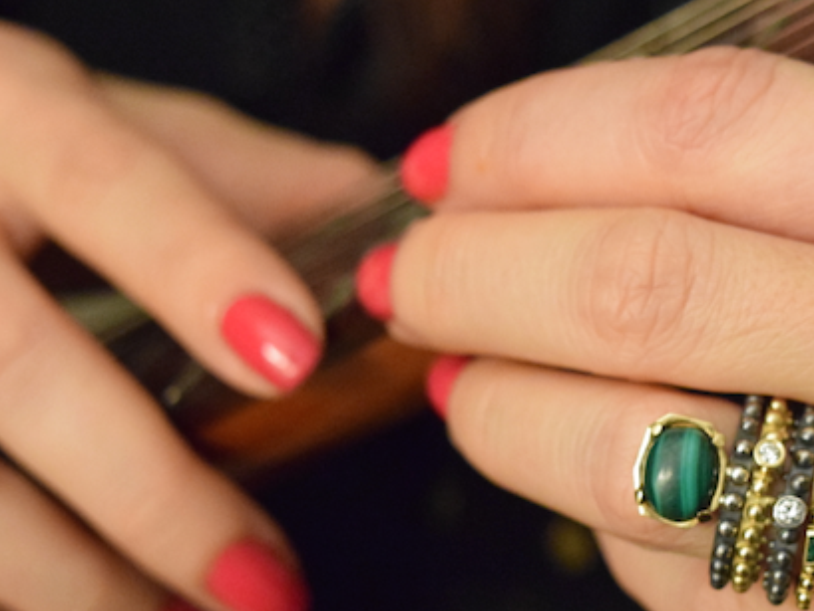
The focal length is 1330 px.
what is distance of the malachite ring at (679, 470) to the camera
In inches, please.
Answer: From the look of it, the malachite ring at (679, 470) is 6.2 inches from the camera.
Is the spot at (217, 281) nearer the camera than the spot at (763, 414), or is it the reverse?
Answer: The nearer to the camera, of the spot at (217, 281) and the spot at (763, 414), is the spot at (763, 414).
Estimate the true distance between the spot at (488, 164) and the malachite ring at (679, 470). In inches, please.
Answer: The distance of the spot at (488, 164) from the malachite ring at (679, 470) is about 2.0 inches.
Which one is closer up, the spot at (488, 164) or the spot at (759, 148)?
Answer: Looking at the spot at (488, 164) and the spot at (759, 148), the camera sits closer to the spot at (759, 148).
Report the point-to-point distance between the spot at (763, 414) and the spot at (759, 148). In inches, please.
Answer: distance from the spot at (763, 414) to the spot at (759, 148) is roughly 1.3 inches
